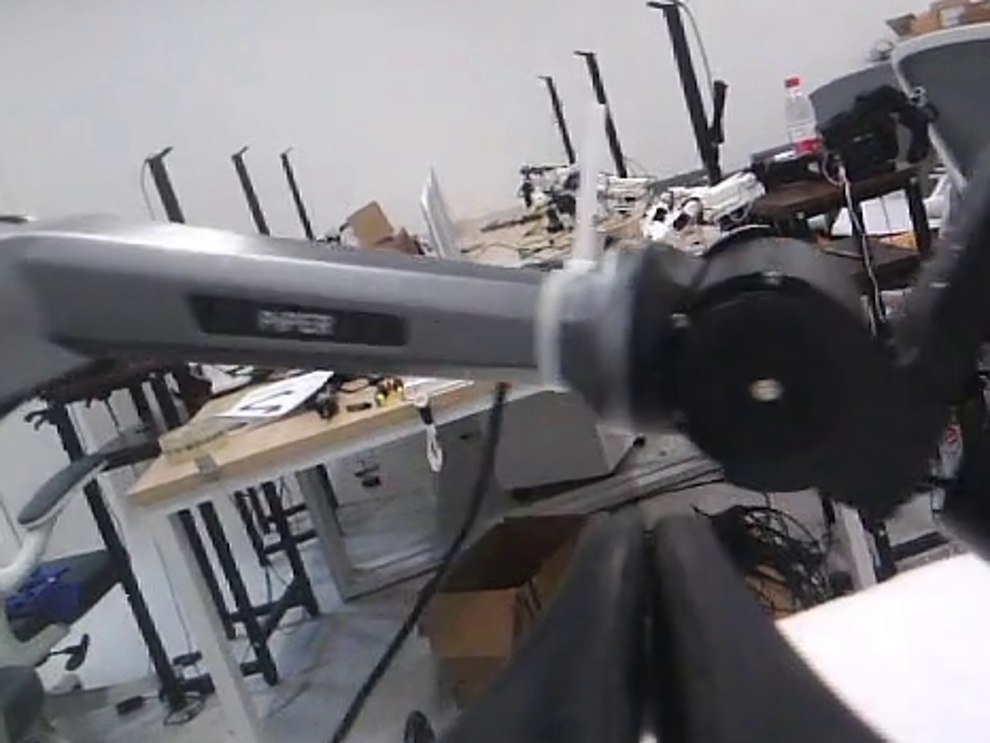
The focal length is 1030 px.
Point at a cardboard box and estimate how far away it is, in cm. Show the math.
Position in the image: (504, 580)
Edge pixels: (441, 665), (553, 516)
Apparent span = √((553 − 441)² + (665 − 516)²) = 186 px
True span ≈ 42.5 cm
Distance = focal length × true span ÷ apparent span = 1030 × 42.5 ÷ 186 = 235.3 cm
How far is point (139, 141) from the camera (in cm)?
452.8
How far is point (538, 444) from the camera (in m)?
3.302
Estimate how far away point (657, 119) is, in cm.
482.2
